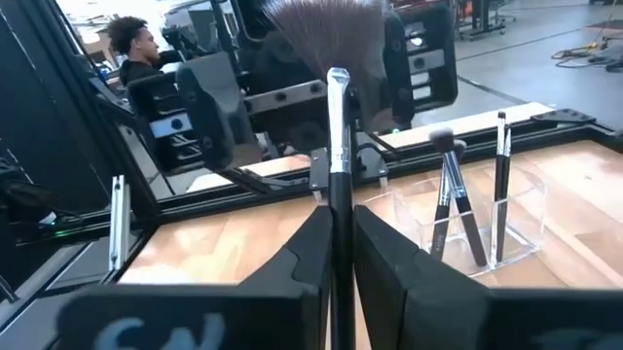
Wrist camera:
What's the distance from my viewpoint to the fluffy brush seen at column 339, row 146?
10.9 cm from the camera.
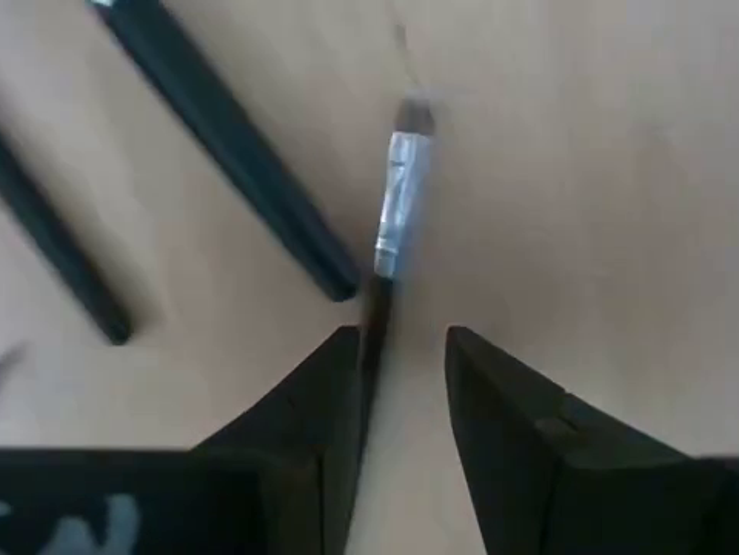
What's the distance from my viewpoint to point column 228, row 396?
11.7 cm from the camera.
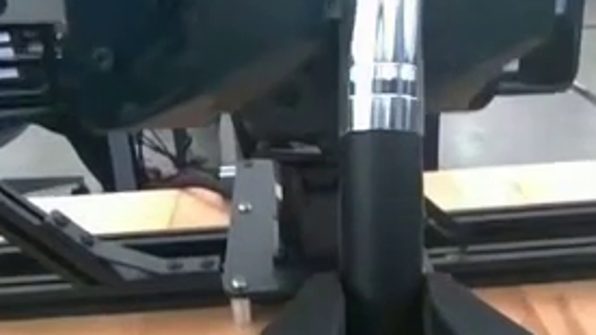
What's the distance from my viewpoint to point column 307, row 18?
12.6 cm from the camera.
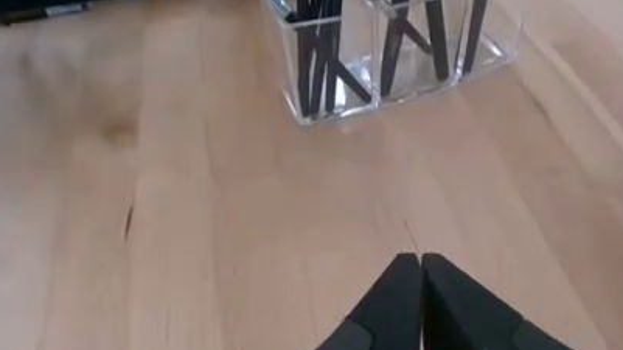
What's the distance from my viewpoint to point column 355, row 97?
36.6 cm from the camera.
